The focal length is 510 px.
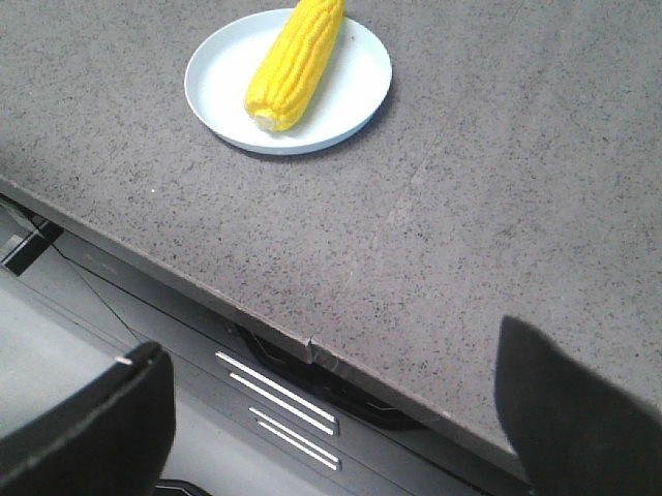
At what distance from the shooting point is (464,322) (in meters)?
0.34

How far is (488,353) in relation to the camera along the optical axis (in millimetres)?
330

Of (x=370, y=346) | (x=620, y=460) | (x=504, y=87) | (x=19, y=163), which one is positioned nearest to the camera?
(x=620, y=460)

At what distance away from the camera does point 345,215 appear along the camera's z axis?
394 mm

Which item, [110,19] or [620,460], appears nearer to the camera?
[620,460]

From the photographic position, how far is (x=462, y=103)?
457mm

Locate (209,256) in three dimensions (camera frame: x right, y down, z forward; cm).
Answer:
(-8.7, 1.5, 37.6)

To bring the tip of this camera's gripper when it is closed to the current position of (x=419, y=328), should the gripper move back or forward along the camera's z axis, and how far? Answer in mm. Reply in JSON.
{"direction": "forward", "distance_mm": 225}

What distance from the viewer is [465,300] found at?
0.35 meters

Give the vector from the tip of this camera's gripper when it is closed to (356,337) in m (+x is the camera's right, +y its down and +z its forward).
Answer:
(0.016, 0.036, 0.222)

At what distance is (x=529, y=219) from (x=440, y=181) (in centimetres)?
7.3

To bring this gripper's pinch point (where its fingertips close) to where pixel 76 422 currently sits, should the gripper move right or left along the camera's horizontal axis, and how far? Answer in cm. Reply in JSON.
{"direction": "left", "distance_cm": 4.2}

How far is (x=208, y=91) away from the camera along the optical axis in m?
0.47

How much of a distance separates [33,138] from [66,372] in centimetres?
90.3

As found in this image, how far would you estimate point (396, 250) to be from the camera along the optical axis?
1.230 feet

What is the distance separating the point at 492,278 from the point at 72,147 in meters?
0.36

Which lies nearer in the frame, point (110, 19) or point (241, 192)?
point (241, 192)

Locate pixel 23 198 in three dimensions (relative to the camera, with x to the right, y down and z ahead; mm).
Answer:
(-256, -31, 432)

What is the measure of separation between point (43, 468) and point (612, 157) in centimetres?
45.0

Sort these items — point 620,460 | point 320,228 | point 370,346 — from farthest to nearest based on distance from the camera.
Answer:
point 320,228 > point 370,346 > point 620,460

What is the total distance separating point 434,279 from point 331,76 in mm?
228

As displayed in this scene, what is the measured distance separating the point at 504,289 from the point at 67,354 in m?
1.15

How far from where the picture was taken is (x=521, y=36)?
1.663 feet

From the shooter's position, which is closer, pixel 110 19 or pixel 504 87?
pixel 504 87

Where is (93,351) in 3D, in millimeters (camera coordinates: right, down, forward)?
(-549, 272, 1204)

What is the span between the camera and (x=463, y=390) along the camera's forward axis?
1.043 feet

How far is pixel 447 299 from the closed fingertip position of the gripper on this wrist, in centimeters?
24.9
